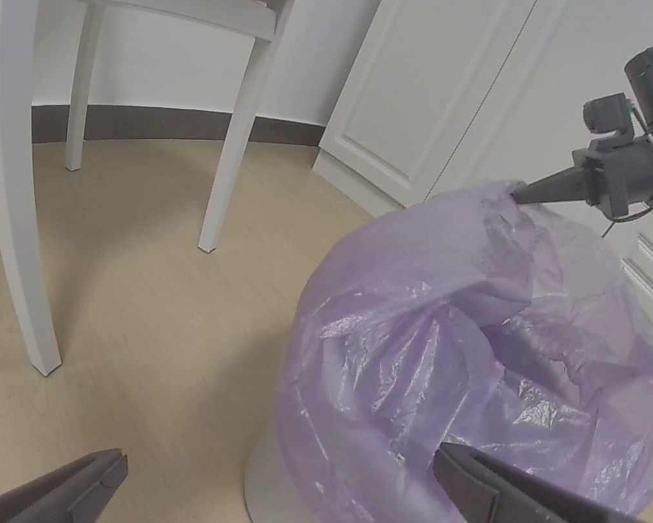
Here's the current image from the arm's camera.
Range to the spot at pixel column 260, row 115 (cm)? 107.9 cm.
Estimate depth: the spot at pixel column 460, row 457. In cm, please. 8.3 cm.
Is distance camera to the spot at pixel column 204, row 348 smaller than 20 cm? No.
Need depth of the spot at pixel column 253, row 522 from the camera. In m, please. 0.261 m.
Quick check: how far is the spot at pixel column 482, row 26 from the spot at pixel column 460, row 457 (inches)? 37.2 in.
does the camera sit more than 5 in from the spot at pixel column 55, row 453 Yes.
